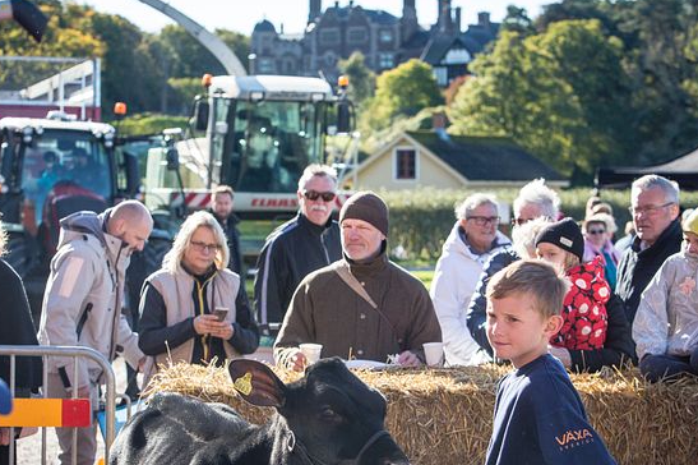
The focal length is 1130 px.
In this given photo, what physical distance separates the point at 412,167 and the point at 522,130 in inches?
359

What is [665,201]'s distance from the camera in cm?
737

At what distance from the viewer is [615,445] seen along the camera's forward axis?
577 cm

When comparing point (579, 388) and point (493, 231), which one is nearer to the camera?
point (579, 388)

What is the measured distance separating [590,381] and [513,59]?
74110 mm

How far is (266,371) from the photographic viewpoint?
4.45 m

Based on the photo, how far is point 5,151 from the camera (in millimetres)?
16467

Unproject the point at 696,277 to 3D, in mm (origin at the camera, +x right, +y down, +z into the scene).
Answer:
(1824, 239, 5998)

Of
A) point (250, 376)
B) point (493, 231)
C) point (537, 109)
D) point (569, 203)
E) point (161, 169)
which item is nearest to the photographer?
point (250, 376)

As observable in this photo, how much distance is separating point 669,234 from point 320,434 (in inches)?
152

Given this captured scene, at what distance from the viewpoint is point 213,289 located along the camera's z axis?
7.24 m

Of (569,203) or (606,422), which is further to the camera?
(569,203)

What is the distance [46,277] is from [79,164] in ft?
6.84

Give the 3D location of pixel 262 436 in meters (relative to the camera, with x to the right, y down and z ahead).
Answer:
(-0.35, 0.83, 4.58)

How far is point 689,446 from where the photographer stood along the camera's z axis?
5786 millimetres

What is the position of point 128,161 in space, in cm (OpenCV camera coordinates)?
(-336, -108, 1713)

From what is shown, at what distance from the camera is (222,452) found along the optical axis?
4.61m

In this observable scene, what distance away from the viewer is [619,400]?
5.72 m

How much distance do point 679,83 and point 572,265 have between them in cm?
7796

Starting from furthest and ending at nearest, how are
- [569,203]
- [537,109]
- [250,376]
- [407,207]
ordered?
[537,109], [569,203], [407,207], [250,376]

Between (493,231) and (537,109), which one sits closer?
(493,231)

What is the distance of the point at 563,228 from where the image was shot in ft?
19.8

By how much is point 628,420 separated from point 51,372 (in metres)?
3.35
